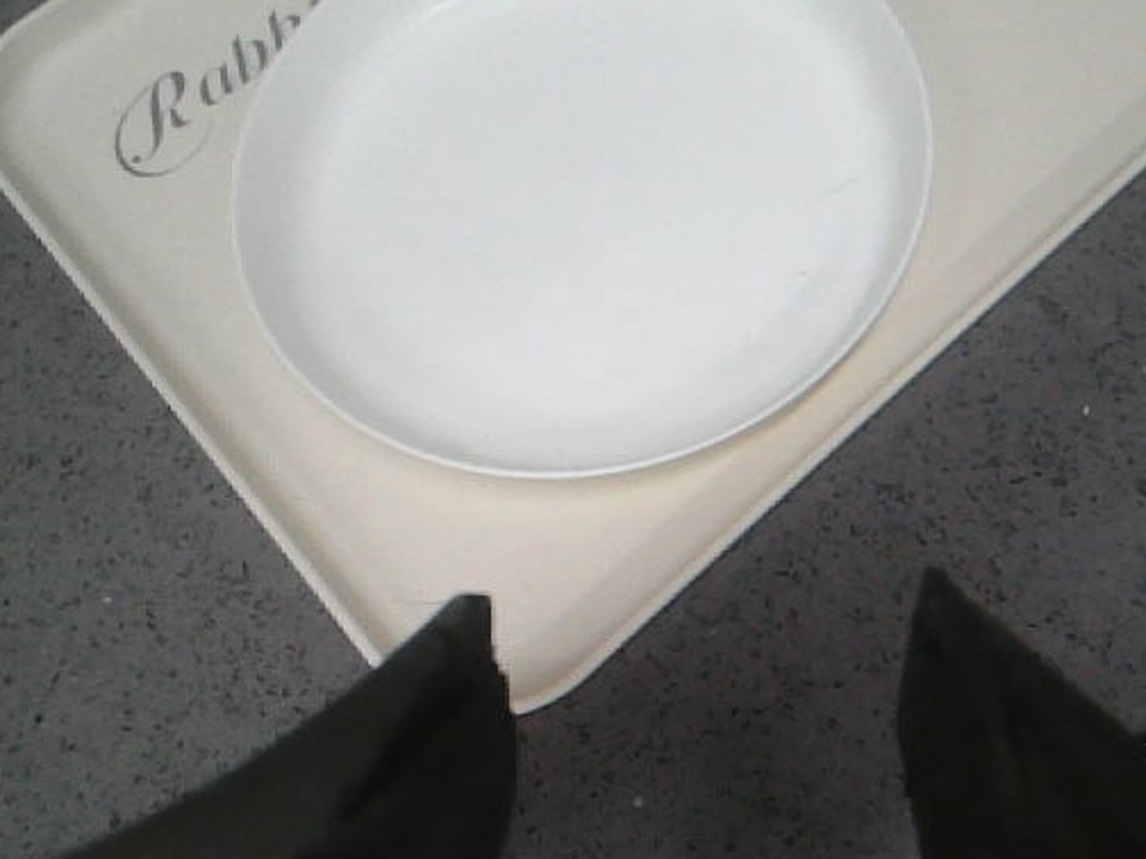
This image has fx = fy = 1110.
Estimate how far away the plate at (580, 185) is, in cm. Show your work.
Real size ≈ 18.3 cm
Edge pixels: (233, 201), (926, 201)
Apparent size = 926 - 233 = 693 px
Depth = focal length × real size / apparent size = 1110 × 18.3 / 693 = 29.3 cm
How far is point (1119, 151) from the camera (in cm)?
30.4
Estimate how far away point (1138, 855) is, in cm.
7.2
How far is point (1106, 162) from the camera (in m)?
0.303
